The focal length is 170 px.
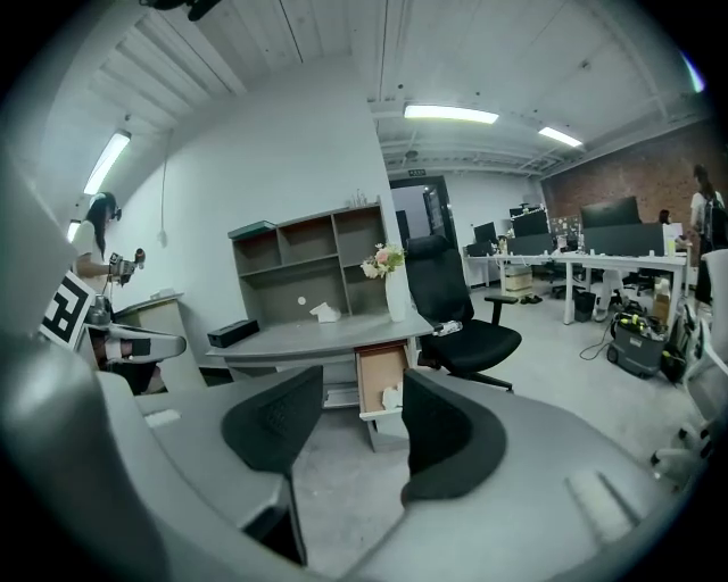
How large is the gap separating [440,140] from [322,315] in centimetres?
299.3

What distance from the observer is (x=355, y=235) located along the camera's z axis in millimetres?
953

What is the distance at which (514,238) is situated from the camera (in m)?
1.84

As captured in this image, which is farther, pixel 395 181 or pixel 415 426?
pixel 395 181

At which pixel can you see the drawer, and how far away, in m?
(378, 379), 0.598 m

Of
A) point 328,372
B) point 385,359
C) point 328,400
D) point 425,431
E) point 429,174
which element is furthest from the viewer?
point 429,174

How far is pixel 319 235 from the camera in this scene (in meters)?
0.96

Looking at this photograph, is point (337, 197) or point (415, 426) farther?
point (337, 197)

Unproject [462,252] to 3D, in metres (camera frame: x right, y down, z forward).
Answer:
(2.055, -0.655, 3.227)

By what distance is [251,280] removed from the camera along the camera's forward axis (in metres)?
0.97

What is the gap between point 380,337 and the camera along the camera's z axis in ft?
1.95

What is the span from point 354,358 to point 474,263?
365.6cm

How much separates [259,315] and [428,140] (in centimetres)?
306.5

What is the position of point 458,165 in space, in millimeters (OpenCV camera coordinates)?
(1962, -2435, 2820)

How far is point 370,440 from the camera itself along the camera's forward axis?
789mm

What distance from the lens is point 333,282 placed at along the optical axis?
0.99 m

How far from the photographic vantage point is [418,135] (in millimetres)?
2003

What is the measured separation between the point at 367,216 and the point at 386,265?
1.469 ft
